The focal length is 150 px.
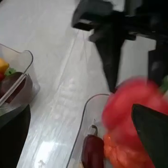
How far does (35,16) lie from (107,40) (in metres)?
0.445

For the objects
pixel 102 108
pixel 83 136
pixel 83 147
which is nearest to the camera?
pixel 83 147

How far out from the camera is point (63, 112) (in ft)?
1.145

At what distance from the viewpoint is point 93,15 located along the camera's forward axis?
6.44 inches

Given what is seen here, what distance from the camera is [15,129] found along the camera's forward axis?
0.257ft

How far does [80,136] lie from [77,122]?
29 mm

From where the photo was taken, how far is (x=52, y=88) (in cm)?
38.2

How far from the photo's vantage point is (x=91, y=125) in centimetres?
33.6

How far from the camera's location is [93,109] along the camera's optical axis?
0.354 metres

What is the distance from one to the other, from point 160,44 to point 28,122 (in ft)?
0.708

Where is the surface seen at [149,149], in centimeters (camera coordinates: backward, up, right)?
(-9.1, -3.8, 3.8)

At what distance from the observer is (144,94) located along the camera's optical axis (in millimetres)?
171

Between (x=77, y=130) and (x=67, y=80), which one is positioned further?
(x=67, y=80)

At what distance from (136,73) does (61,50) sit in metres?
0.219

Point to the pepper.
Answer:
[130,100]

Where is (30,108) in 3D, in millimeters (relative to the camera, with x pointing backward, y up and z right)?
(-353, -59, -128)

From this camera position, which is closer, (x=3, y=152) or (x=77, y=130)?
(x=3, y=152)

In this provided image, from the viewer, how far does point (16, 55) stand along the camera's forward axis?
34.7cm
